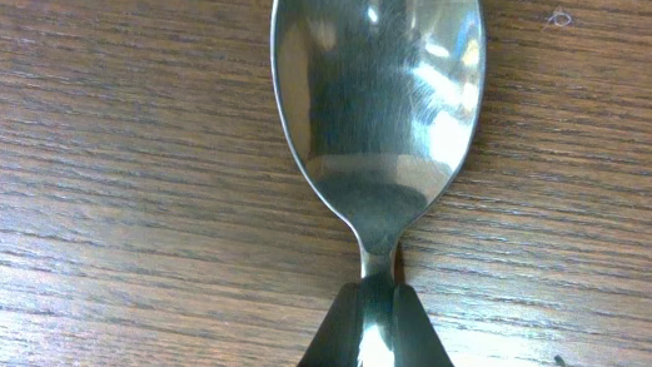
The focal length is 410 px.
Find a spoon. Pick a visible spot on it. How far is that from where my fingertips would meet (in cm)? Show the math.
Where the fingertips would meet: pixel (373, 304), depth ≈ 9.5 cm
Spoon: pixel (379, 43), depth ≈ 8.2 cm
Forward = object depth − fingertip depth = 8.2 − 9.5 = -1.3 cm
Right of the fingertips ≈ 0.1 cm
Down from the fingertips ≈ -5.8 cm
Total distance = √(forward² + right² + down²) = √((-1.3)² + 0.1² + (-5.8)²) = 5.9 cm
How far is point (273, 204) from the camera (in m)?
0.099
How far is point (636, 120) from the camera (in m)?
0.091
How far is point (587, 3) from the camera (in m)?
0.087
